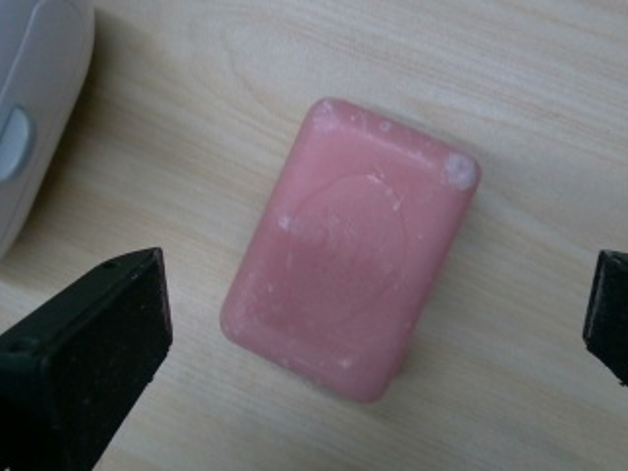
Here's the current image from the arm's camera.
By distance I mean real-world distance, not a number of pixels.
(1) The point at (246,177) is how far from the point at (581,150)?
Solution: 11.1 cm
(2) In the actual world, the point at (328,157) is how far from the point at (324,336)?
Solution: 4.8 cm
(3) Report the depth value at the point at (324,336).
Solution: 11.5 cm
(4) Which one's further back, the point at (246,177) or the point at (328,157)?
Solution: the point at (246,177)
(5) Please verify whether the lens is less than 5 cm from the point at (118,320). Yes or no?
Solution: no
